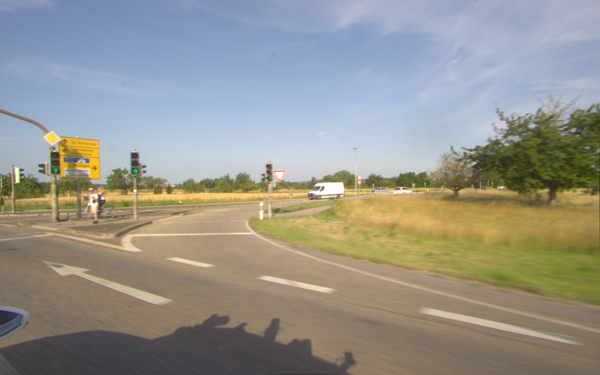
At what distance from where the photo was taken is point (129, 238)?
10782 mm

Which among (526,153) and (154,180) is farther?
(154,180)

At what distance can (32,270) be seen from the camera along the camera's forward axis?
6.35 meters

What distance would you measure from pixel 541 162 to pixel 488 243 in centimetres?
1334

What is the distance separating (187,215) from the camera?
21.7 meters

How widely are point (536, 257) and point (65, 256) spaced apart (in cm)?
1243

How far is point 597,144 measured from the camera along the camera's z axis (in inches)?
712

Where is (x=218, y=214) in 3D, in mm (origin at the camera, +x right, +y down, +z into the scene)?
(-6122, 1556, 22884)

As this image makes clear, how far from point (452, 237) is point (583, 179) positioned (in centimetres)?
1475

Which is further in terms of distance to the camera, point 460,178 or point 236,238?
point 460,178

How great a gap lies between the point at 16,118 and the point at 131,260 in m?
13.0

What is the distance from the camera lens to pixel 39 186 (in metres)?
64.5

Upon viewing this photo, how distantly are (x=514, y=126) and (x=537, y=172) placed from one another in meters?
3.44

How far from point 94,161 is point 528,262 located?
20808mm

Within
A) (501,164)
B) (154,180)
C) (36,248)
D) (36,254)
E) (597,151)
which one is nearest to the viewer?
(36,254)

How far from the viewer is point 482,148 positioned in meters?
22.7

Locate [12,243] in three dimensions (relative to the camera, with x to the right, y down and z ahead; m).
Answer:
(-9.38, 1.56, 9.97)

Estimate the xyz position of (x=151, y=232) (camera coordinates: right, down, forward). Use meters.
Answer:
(-6.09, 1.54, 12.57)

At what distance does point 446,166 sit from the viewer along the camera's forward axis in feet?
103

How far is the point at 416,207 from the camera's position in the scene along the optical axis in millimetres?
21729

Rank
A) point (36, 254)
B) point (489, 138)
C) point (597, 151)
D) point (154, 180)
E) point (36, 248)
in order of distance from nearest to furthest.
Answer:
1. point (36, 254)
2. point (36, 248)
3. point (597, 151)
4. point (489, 138)
5. point (154, 180)

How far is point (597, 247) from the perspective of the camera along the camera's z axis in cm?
814

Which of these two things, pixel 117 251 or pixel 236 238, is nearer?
pixel 117 251
